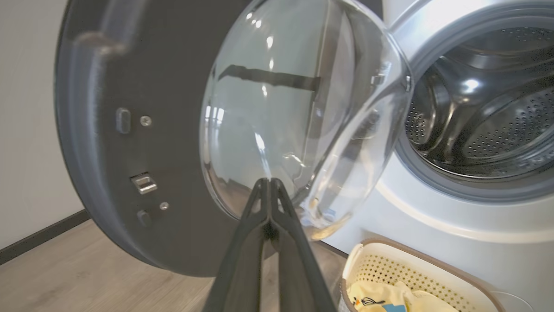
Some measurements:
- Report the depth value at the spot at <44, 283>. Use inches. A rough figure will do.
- approximately 23 in
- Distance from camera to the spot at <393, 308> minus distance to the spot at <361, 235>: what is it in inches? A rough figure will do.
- approximately -6 in
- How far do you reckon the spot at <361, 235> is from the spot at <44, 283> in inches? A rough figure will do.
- approximately 35 in
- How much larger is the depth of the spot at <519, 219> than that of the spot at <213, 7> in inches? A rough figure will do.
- approximately 11 in
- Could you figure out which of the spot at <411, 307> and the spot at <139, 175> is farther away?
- the spot at <411, 307>
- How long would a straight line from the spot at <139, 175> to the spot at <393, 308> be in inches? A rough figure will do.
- approximately 21 in
